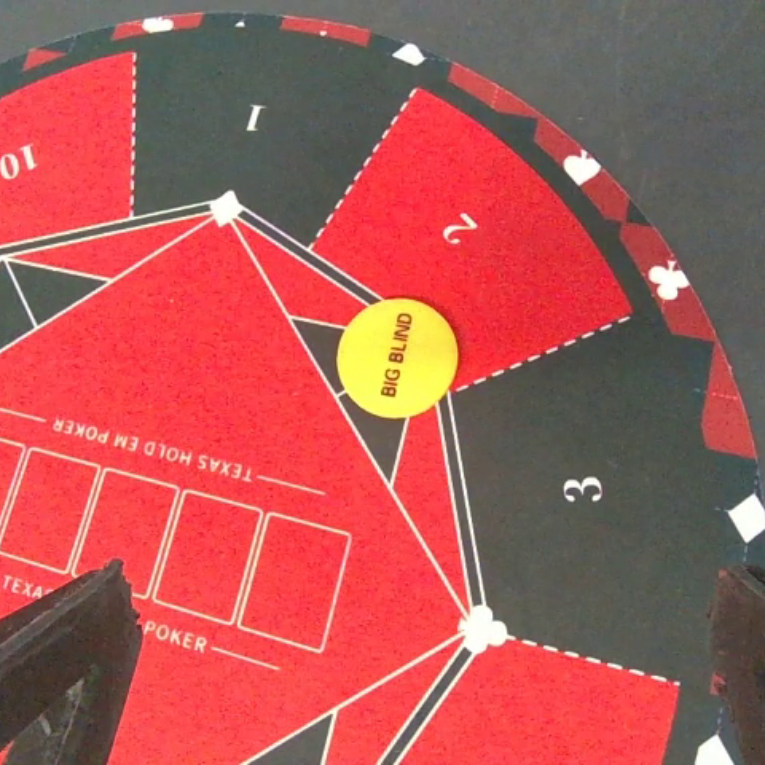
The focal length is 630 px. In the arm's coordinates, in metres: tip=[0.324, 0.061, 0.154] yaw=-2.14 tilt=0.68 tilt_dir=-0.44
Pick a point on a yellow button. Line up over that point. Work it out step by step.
Yellow button: pixel (397, 346)
Where the gripper would land: (456, 555)
Error right in the picture ≈ -0.022 m
Error up in the picture ≈ 0.081 m
Picture right, in the arm's axes = (cos(yaw), sin(yaw)) = (cos(-2.14), sin(-2.14)) = (-0.539, -0.842)
Picture up, in the arm's axes = (-sin(yaw), cos(yaw)) = (0.842, -0.539)
Move = error right × picture right + error up × picture up = -0.022 × (-0.539, -0.842) + 0.081 × (0.842, -0.539) = (0.080, -0.025) m
Target = tip + move = (0.324, 0.061) + (0.080, -0.025) = (0.404, 0.036) m
Distance to move = √(0.080² + (-0.025)²) = 0.084 m
Lined up before moving (within 0.02 m)? 0.084 ≥ 0.02, so no
